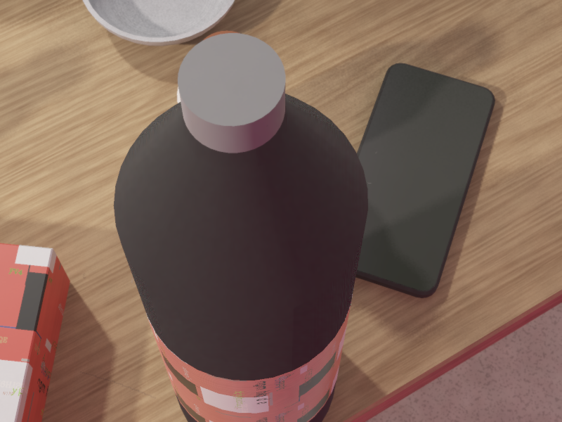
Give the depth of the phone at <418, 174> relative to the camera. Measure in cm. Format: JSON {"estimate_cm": 61.7}
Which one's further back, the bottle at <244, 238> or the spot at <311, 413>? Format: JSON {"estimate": "spot at <311, 413>"}
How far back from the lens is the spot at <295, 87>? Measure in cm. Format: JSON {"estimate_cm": 65.0}
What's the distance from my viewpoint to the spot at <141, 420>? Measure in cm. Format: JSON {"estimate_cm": 56.6}
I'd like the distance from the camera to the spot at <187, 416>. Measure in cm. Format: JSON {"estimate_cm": 54.5}
